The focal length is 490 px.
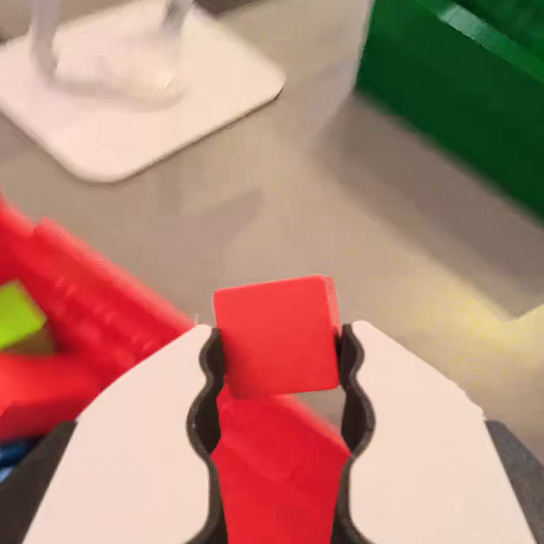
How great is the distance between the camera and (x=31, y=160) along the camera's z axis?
15.47 inches

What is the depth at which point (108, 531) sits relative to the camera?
2.58 inches

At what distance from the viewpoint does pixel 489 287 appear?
1.323 feet

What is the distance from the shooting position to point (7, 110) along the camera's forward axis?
1.360ft

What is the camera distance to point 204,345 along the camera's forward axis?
11.4 cm

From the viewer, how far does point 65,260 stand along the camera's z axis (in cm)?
22.8

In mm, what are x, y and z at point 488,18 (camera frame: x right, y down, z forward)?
(237, -266, 603)

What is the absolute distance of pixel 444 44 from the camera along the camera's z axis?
448 millimetres

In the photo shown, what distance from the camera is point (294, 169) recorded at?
1.459 ft

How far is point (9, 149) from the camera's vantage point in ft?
1.297
